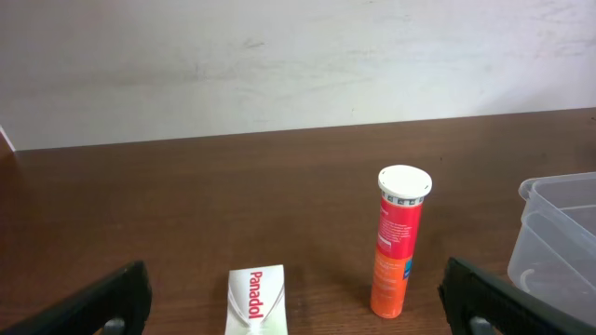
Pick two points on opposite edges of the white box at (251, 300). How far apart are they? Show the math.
Real size: about 4.7 cm
Opposite edges: (228, 300), (284, 300)
Size in pixels = 284 - 228 = 56 px
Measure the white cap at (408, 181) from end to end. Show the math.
Real size: about 3.5 cm
Opposite edges: (378, 181), (431, 181)
Size in pixels = 431 - 378 = 53 px
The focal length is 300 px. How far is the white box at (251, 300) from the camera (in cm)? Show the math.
Distance = focal length * real size / size in pixels = 300 * 4.7 / 56 = 25.2 cm
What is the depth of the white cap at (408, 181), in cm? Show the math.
Distance = focal length * real size / size in pixels = 300 * 3.5 / 53 = 19.8 cm
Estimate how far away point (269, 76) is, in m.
0.57
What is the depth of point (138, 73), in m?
0.55
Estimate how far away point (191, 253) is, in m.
0.34
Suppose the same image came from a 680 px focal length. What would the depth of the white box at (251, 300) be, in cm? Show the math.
Distance = focal length * real size / size in pixels = 680 * 4.7 / 56 = 57.1 cm
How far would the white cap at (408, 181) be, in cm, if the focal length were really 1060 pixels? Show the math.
Distance = focal length * real size / size in pixels = 1060 * 3.5 / 53 = 70.0 cm
